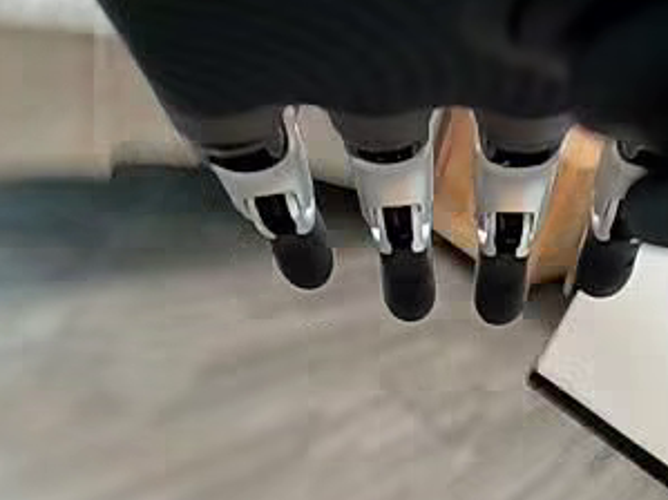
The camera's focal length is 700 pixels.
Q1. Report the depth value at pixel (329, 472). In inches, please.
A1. 43.2

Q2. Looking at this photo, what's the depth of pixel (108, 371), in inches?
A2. 45.9

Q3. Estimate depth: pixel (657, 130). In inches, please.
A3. 2.4

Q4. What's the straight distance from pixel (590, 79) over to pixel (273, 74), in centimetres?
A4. 3.9

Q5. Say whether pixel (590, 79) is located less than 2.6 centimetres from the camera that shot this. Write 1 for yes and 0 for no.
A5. 0

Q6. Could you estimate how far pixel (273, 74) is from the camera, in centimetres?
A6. 9.0

